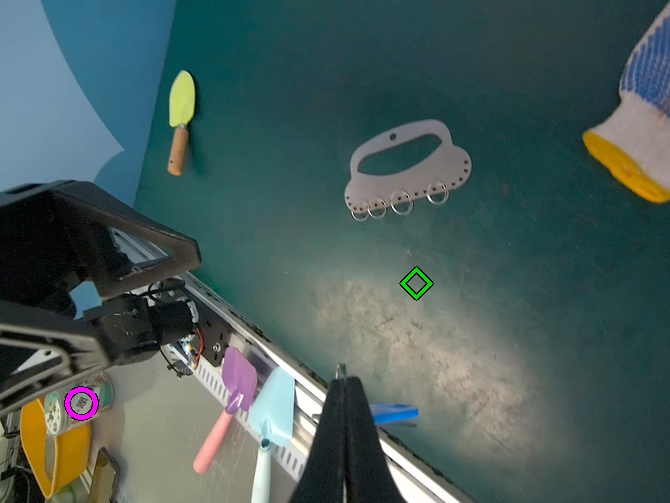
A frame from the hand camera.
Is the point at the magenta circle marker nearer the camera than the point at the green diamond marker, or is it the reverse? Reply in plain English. The point at the green diamond marker is closest.
